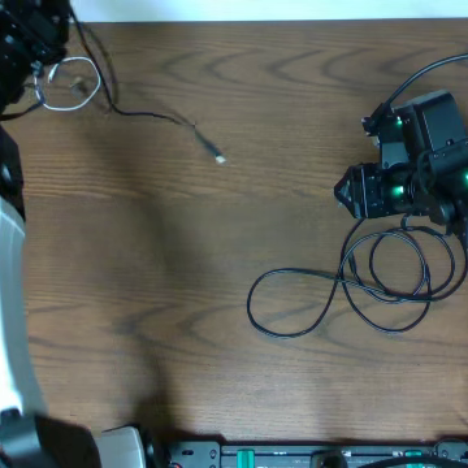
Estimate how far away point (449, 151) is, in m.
0.602
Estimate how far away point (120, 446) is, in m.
0.645
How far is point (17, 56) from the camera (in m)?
0.533
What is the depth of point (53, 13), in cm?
58.4
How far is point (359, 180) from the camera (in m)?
0.708
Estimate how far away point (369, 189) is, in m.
0.705
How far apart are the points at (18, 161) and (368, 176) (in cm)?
38.1
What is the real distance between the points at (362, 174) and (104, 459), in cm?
41.5
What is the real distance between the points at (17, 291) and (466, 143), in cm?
44.2
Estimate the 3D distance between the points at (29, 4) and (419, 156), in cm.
40.0
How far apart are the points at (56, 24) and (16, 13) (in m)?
0.065
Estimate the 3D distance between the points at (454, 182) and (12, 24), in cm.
42.3
